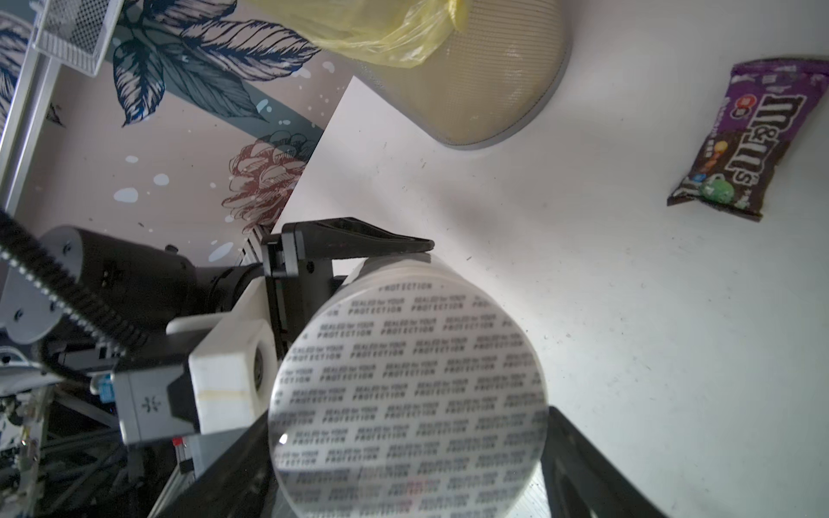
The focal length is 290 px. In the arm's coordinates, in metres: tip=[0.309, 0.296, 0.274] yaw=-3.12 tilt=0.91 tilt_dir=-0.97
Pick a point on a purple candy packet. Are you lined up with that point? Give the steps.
Purple candy packet: pixel (747, 132)
Going straight down, the gripper lands at: (414, 421)
Offset right in the picture ≈ 0.162 m
Offset up in the picture ≈ 0.175 m
Picture right, in the arm's axes = (cos(yaw), sin(yaw)) = (cos(-3.12), sin(-3.12)) = (-1.000, -0.022)
Picture up, in the arm's axes = (-sin(yaw), cos(yaw)) = (0.022, -1.000)
Move = offset right × picture right + offset up × picture up = 0.162 × (-1.000, -0.022) + 0.175 × (0.022, -1.000) = (-0.158, -0.179) m
Target = tip + move = (0.309, 0.296) + (-0.158, -0.179) = (0.151, 0.117) m
Distance to move = √((-0.158)² + (-0.179)²) = 0.239 m
Lined up (within 0.02 m)? 0.239 ≥ 0.02, so no
